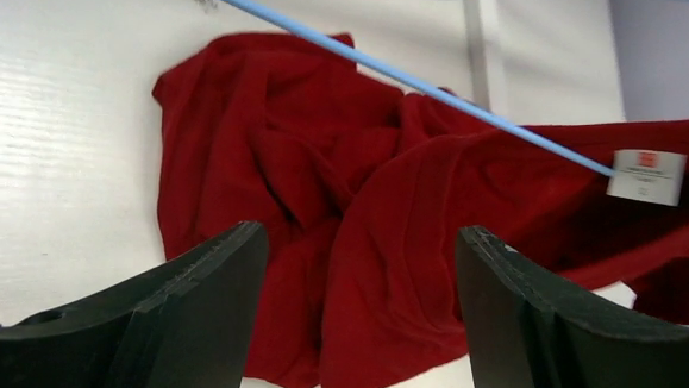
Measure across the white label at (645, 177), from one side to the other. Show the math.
Actual size ≈ 2.0 cm
Opposite edges: (642, 200), (650, 151)
Size in pixels = √((650 − 642)² + (200 − 151)²) = 50 px
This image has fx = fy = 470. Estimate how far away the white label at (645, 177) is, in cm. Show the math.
Depth = focal length × actual size / size in pixels = 470 × 2.0 / 50 = 18.8 cm
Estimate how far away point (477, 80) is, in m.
0.481
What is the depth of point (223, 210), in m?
0.279
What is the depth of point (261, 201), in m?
0.288
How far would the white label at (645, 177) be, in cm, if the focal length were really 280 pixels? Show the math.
Depth = focal length × actual size / size in pixels = 280 × 2.0 / 50 = 11.2 cm
